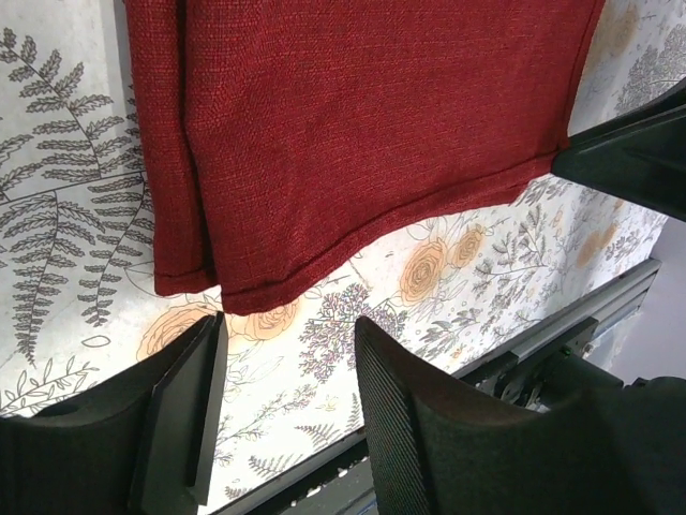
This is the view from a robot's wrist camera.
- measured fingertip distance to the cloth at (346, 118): 3.1 inches
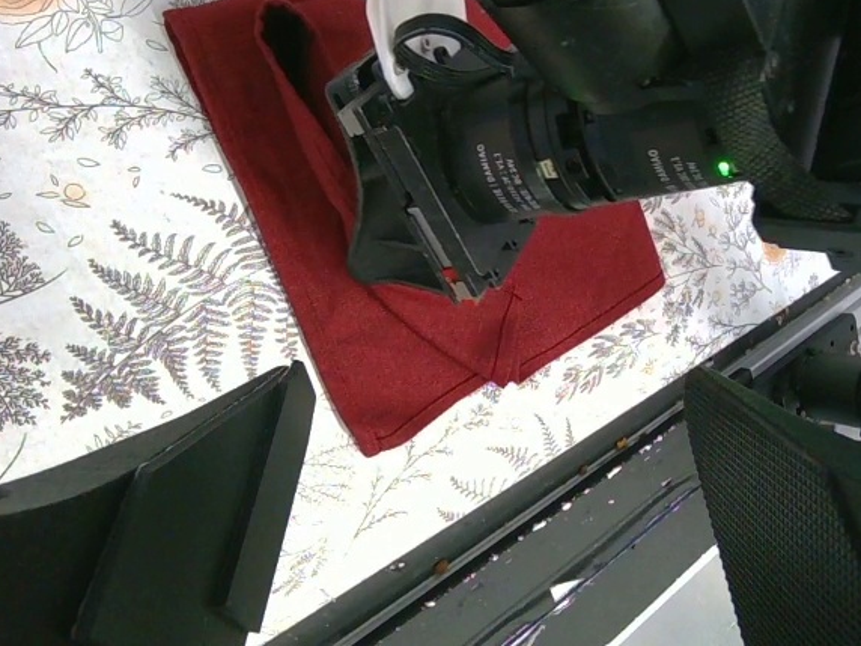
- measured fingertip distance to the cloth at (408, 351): 9.1 inches
